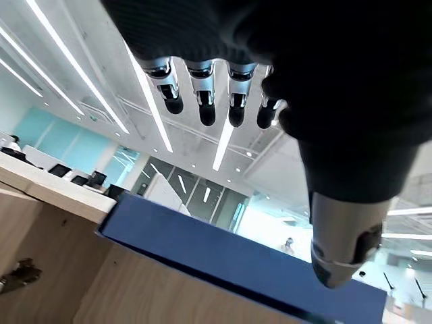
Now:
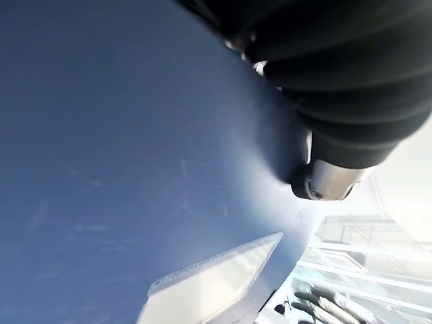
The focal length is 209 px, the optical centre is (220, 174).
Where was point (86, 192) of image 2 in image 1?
out of view
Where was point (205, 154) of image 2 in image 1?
out of view
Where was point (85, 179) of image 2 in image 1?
out of view
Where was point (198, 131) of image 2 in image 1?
out of view
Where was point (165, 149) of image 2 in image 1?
out of view
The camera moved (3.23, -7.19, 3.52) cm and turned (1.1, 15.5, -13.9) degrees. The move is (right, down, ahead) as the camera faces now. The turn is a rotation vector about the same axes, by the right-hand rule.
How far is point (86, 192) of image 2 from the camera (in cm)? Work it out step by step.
Match in image 1: out of view, so can't triangulate
Depth by eye ≈ 4.8 cm
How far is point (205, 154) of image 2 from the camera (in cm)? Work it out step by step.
Match in image 1: out of view, so can't triangulate
Depth by eye ≈ 6.1 cm
